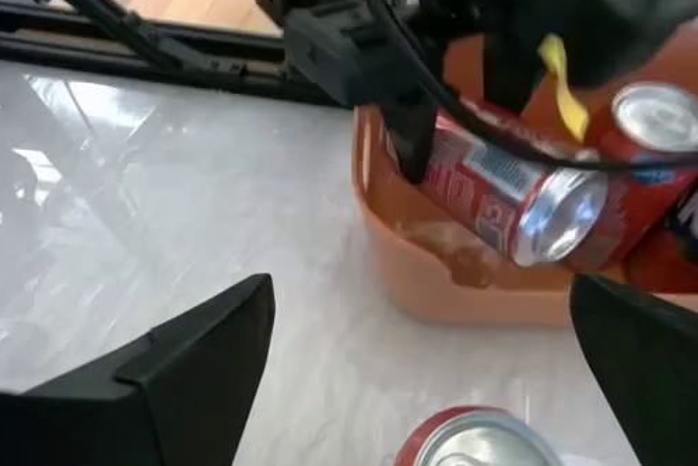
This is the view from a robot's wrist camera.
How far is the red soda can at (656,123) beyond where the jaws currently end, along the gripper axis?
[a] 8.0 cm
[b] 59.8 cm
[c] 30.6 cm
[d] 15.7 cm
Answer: d
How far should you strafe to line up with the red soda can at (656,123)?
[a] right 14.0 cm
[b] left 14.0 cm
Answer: a
